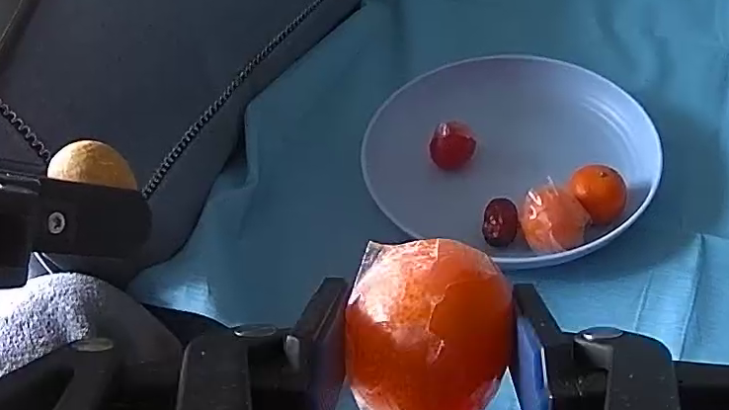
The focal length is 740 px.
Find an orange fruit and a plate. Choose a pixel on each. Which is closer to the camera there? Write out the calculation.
Orange fruit: pixel (429, 318), depth ≈ 12.4 cm
Plate: pixel (544, 118), depth ≈ 53.1 cm
Compare the depths: 12.4 < 53.1
Answer: orange fruit
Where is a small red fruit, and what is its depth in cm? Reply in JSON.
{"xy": [450, 148], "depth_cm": 49.4}
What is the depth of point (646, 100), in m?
0.55
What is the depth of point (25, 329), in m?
0.33
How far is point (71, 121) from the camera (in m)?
0.40
